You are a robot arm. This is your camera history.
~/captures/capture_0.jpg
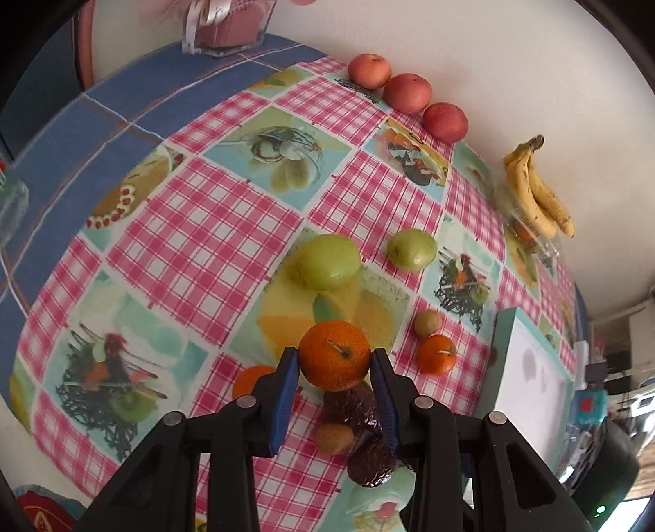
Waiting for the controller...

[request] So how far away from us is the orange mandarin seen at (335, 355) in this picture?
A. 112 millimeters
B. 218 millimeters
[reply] A
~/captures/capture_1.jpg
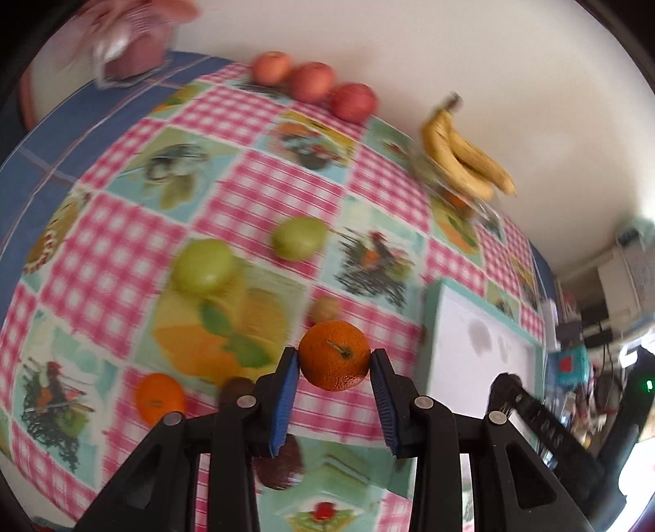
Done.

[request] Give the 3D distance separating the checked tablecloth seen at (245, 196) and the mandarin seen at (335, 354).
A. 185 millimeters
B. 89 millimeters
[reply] A
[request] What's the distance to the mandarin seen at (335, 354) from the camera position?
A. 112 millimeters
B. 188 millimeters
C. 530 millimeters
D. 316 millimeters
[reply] A
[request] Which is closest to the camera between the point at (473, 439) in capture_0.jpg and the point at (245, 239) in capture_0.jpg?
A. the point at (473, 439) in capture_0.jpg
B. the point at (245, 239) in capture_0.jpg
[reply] A
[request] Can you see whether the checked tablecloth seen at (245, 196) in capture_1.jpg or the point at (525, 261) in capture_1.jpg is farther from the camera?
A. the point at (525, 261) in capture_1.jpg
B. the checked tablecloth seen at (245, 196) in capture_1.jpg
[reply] A
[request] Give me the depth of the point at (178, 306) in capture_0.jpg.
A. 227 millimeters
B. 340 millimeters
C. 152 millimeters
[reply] C
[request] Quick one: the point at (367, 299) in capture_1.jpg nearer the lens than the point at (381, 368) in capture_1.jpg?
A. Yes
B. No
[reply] B
